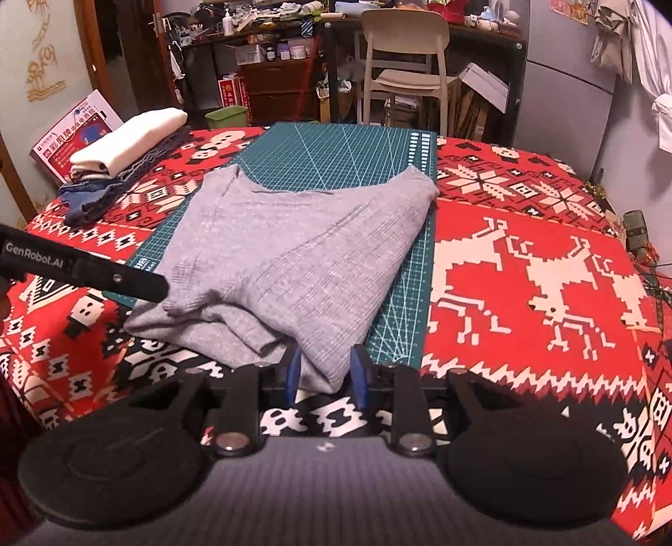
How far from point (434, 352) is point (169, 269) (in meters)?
0.23

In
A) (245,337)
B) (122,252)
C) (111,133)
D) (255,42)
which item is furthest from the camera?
(255,42)

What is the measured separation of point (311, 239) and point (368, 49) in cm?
114.6

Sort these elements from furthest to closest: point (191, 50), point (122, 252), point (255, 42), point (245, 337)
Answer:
point (191, 50)
point (255, 42)
point (122, 252)
point (245, 337)

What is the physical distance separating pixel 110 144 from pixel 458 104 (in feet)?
4.86

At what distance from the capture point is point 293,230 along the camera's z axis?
274 mm

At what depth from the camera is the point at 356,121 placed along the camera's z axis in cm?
183.5

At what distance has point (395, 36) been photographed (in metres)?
0.90

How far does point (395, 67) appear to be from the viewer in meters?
1.50

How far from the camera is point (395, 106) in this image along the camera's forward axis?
1.44m

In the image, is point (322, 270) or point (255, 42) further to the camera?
point (255, 42)

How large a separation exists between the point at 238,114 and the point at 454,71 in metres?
1.23

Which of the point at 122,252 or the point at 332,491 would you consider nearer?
the point at 332,491

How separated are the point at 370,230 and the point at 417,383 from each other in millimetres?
177

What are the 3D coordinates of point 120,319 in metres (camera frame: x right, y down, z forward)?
(-0.185, 0.041, 0.239)

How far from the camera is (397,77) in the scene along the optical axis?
113.9 centimetres

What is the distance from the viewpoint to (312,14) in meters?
1.28

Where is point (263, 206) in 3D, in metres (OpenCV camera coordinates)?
(-0.060, -0.069, 0.306)

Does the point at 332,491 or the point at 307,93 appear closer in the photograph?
the point at 332,491

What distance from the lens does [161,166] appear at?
1.526 ft

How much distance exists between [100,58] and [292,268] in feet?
6.54

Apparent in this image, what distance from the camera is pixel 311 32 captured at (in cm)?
131.6

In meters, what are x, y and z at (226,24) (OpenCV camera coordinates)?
(-0.610, -1.571, 1.414)
